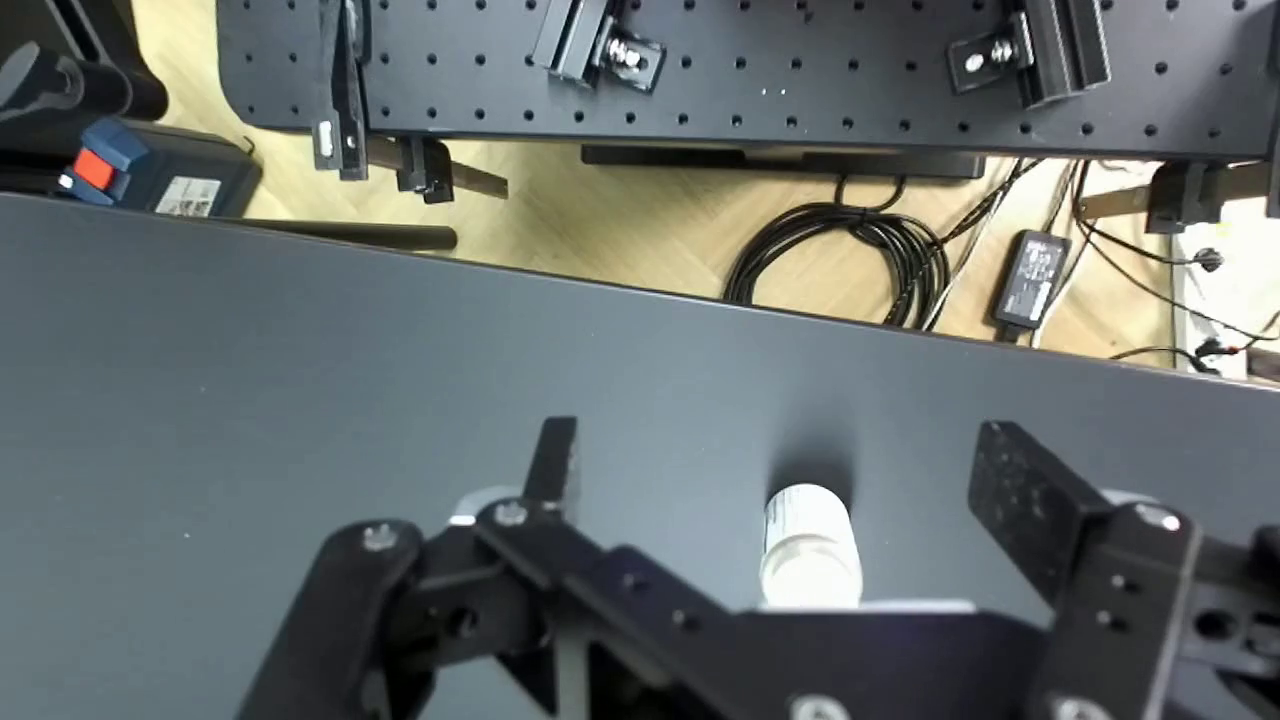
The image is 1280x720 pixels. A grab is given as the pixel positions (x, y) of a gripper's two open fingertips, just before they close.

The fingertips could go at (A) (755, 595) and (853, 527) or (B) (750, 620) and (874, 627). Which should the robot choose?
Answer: A

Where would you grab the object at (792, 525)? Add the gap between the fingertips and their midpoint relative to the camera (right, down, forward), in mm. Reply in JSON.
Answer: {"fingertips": [[730, 526], [891, 600]], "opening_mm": 87, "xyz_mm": [83, 101, 370]}

